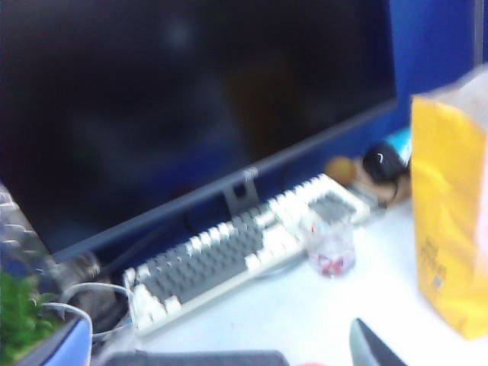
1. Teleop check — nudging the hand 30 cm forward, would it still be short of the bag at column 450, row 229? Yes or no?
no
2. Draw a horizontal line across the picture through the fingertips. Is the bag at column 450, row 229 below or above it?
The bag at column 450, row 229 appears above the fingertips in the picture.
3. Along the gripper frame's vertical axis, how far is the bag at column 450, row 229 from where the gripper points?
Move 13.4 cm down.
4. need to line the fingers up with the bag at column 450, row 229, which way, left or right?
Right, I think.
